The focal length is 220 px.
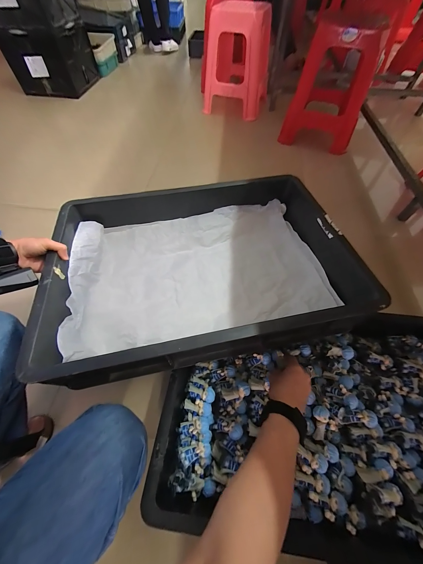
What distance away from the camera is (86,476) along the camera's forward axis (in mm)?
276

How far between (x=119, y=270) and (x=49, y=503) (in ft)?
1.38

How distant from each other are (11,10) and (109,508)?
7.688 ft

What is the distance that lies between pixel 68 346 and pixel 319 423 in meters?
0.48

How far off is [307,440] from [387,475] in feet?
0.41

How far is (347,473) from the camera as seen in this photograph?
38.8cm

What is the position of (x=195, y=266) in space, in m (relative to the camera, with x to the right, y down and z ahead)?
(-0.040, -0.038, 0.562)

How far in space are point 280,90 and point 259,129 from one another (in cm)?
32.0

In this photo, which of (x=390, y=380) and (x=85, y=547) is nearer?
(x=85, y=547)

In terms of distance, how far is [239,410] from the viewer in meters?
0.45

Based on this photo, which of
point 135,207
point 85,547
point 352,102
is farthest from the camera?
point 352,102

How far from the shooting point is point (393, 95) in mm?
1708

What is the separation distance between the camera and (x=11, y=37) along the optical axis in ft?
4.55

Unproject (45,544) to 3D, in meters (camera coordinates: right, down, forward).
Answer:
(-0.181, 0.287, 0.244)

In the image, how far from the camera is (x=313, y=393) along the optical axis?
443 mm

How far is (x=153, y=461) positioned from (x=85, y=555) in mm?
117

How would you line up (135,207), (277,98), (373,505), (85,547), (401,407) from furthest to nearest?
(277,98) > (135,207) > (401,407) > (373,505) > (85,547)

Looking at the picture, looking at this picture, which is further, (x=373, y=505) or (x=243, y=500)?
(x=373, y=505)

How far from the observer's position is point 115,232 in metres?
0.61

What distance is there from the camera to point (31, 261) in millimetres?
437

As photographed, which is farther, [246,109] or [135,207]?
[246,109]

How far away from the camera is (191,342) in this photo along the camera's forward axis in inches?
13.47

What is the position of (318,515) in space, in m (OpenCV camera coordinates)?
(0.176, 0.384, 0.367)
